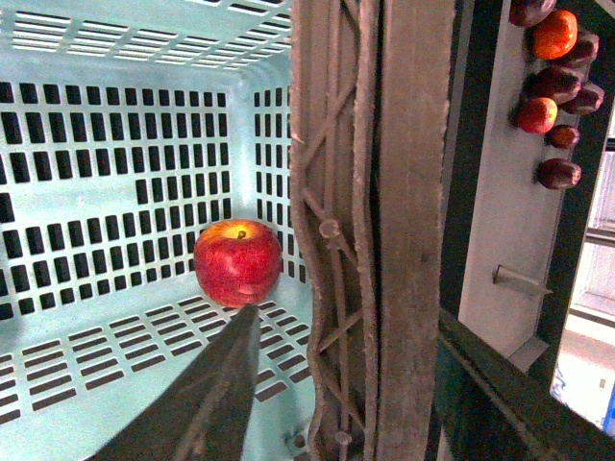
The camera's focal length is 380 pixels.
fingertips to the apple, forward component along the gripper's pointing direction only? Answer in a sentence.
Along the gripper's pointing direction, the apple lies ahead of the fingertips by 19.5 centimetres.
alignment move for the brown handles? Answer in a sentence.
Aiming the tool tip at the brown handles without moving forward requires 1.0 centimetres to the right and 4.1 centimetres up.
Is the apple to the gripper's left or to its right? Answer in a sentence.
For alignment with the apple, the direction of travel is left.
